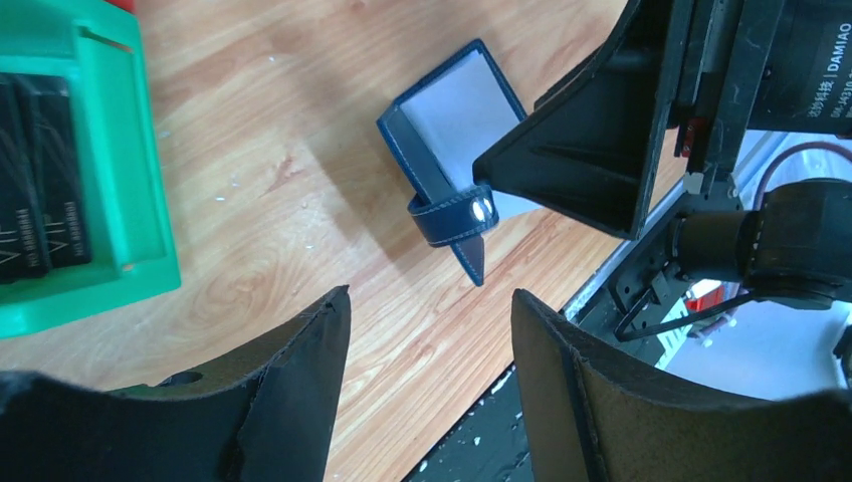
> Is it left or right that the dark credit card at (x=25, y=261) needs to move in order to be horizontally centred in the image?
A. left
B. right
B. right
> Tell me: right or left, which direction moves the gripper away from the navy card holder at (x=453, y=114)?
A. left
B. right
A. left
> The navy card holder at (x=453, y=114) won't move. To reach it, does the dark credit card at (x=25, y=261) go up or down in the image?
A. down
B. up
B. up
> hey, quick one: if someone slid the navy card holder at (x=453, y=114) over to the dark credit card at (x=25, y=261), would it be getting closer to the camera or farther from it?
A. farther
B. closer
B. closer
